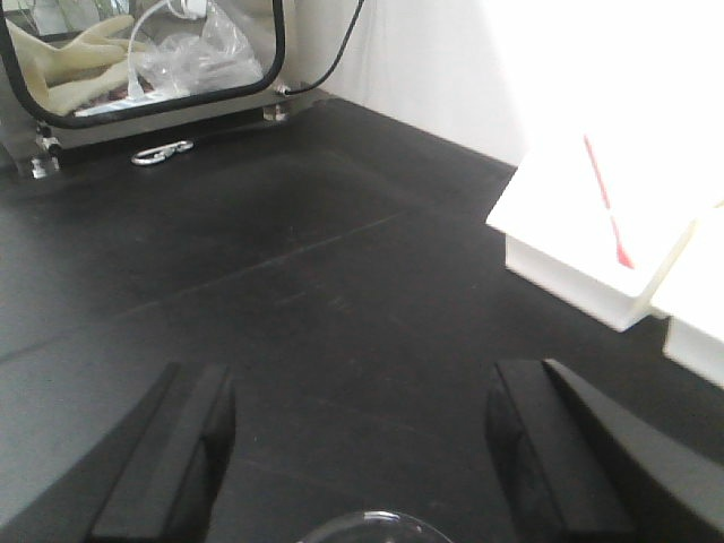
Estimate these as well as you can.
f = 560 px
Q: camera to the spot at pixel column 713, row 258 distance pls
A: 22 centimeters B: 42 centimeters C: 78 centimeters
A: B
Q: Depth-wise, how much farther is the carabiner @ column 158, row 152 than the spot at pixel column 282, row 264?
A: 56 centimeters B: 27 centimeters C: 13 centimeters
A: B
Q: What is the Euclidean distance between the carabiner @ column 158, row 152 and the spot at pixel column 502, row 20?
A: 80 centimeters B: 53 centimeters
A: B
Q: Quick one: depth of the spot at pixel column 316, row 215?
A: 68 centimeters B: 140 centimeters C: 201 centimeters D: 97 centimeters
A: A
Q: What depth would a depth sensor at the camera report for the spot at pixel column 123, row 404?
A: 42 centimeters B: 22 centimeters
A: A
